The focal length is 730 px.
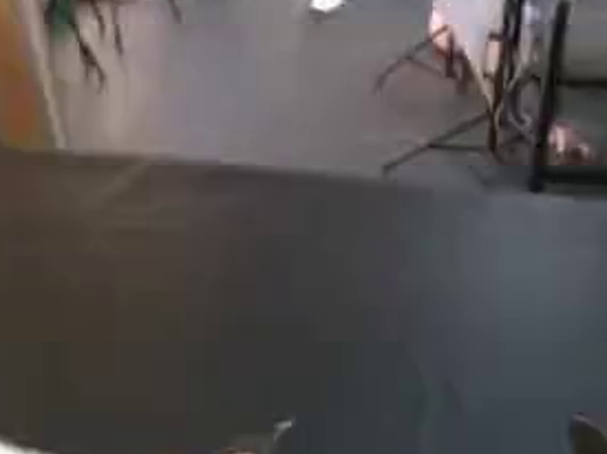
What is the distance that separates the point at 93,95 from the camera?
10.973 ft

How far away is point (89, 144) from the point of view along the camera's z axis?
9.373ft

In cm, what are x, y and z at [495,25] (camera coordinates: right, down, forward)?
(85.9, -89.8, 321.8)

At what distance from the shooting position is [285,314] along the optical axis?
16.61 inches

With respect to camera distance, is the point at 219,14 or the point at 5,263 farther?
the point at 219,14

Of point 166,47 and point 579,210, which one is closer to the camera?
point 579,210

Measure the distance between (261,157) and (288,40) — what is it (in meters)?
1.700

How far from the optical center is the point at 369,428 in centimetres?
33.9

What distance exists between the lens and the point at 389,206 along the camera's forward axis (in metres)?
0.541

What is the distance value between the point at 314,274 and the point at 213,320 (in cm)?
7.4

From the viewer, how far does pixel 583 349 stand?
15.25 inches

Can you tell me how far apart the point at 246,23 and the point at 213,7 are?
1.475ft

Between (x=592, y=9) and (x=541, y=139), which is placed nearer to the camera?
(x=541, y=139)

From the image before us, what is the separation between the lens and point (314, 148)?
2.827m

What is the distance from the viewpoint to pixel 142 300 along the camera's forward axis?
437 millimetres

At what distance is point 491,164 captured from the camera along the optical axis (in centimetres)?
257.2

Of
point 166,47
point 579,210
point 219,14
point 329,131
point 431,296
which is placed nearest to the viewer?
point 431,296

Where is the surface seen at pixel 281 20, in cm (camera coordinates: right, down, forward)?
(-11.8, -125.8, 461.2)

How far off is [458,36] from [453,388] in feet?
9.772

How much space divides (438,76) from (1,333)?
3.452 meters

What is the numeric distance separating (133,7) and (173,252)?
4.656 meters

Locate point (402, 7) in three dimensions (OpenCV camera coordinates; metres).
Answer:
(0.698, -1.512, 5.085)

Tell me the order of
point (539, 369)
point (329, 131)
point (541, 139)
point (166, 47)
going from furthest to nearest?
point (166, 47), point (329, 131), point (541, 139), point (539, 369)
